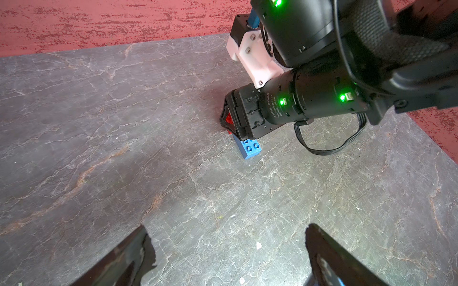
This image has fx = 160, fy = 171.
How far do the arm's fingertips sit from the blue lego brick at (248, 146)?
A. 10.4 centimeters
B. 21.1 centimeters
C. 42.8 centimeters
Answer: B.
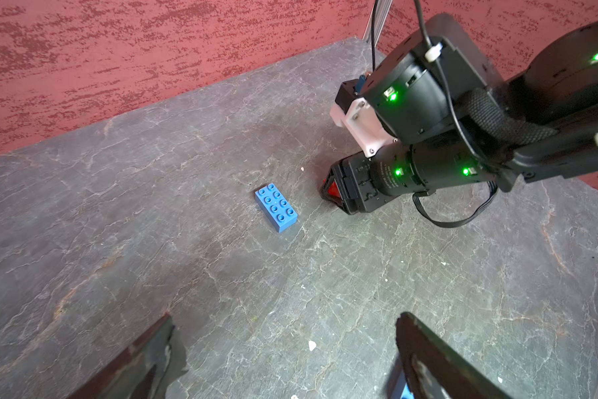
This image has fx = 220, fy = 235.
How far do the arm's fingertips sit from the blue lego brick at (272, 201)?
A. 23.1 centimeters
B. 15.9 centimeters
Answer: A.
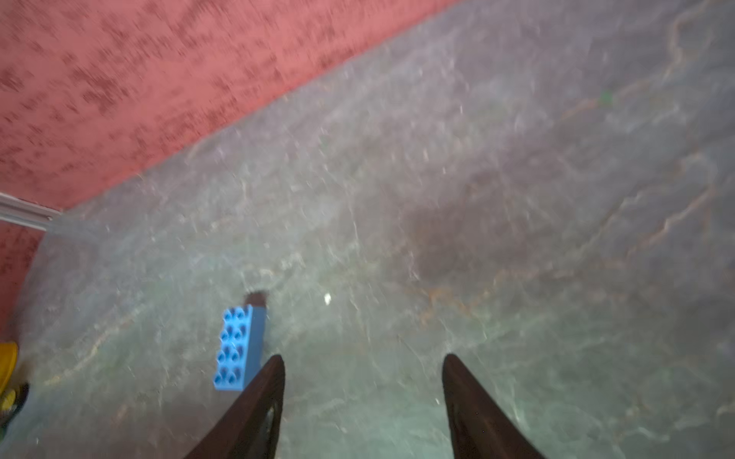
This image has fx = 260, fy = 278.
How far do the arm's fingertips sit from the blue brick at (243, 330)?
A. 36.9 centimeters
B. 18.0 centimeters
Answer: B.
